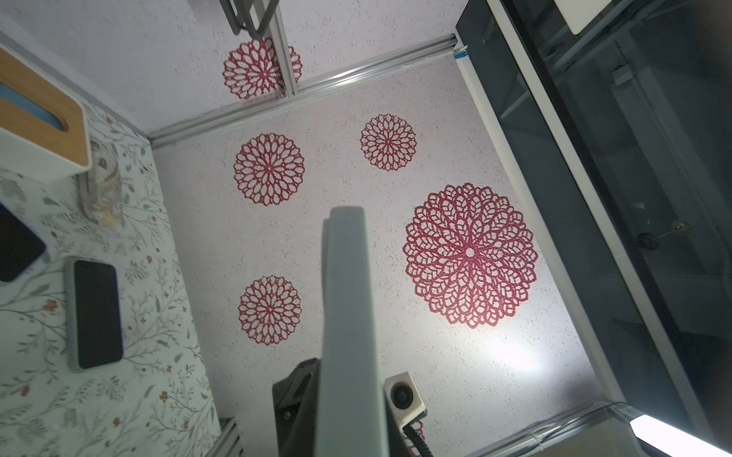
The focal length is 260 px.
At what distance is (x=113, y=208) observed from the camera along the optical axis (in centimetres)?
44.8

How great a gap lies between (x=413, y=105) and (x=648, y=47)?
182.7 centimetres

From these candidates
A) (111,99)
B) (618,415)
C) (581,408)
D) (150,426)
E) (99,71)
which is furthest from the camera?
(581,408)

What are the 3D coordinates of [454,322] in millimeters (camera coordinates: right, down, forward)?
(299, 254, 721)

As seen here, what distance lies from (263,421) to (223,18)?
868 mm

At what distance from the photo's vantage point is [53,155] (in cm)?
34.2

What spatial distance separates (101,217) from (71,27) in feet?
1.042

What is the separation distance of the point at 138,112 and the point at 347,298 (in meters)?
0.846

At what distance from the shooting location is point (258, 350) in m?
0.675

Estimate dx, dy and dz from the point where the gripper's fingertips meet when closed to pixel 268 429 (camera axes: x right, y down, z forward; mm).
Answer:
(-200, 429, 549)

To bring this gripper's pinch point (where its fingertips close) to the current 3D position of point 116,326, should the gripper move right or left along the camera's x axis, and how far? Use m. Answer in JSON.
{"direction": "left", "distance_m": 0.365}

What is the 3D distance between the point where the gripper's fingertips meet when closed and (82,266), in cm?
48.8

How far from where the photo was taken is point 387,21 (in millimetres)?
657

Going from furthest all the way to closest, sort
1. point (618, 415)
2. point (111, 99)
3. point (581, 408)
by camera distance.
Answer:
point (581, 408) → point (618, 415) → point (111, 99)

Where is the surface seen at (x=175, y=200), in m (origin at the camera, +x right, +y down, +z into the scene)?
(-0.490, -0.070, 0.732)

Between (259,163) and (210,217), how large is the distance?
20.0cm

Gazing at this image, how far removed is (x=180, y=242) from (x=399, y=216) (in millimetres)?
621

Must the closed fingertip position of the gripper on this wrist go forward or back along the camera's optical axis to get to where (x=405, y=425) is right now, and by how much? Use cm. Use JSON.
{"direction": "back", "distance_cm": 3.2}

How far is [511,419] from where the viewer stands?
0.685 meters

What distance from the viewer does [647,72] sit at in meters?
1.551

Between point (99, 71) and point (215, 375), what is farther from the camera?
point (215, 375)

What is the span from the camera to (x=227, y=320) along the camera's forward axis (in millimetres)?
685

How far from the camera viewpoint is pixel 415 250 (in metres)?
0.741

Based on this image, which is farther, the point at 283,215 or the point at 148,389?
the point at 283,215

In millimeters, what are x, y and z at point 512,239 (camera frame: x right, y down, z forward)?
(485, 37, 758)

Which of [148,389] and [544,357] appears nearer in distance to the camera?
[148,389]
